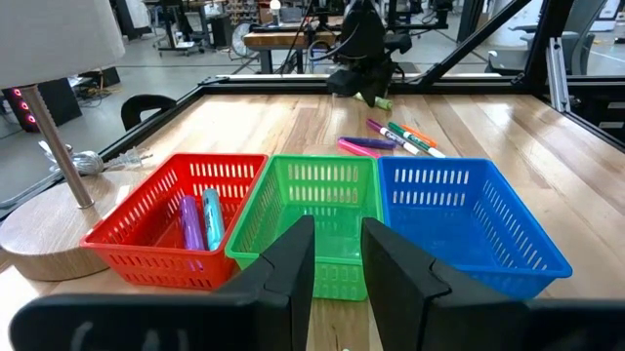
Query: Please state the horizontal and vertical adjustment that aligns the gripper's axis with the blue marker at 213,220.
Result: 4.3 inches left, 3.5 inches down.
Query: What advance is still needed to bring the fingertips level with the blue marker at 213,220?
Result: 6.9 inches.
